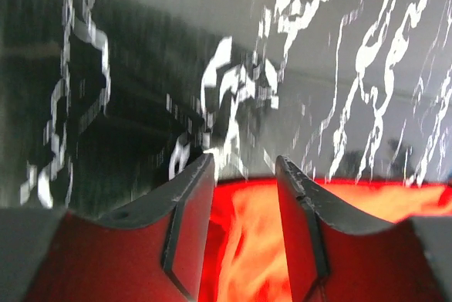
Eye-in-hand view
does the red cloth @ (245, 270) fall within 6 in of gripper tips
yes
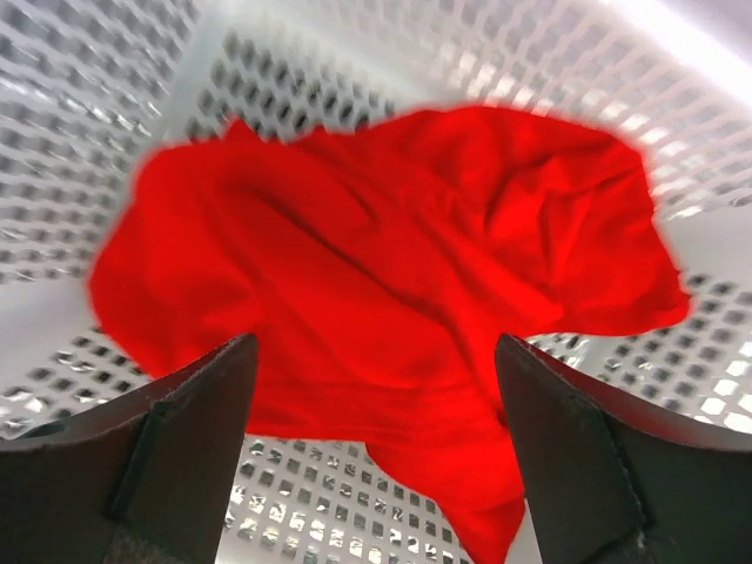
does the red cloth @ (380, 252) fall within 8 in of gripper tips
yes
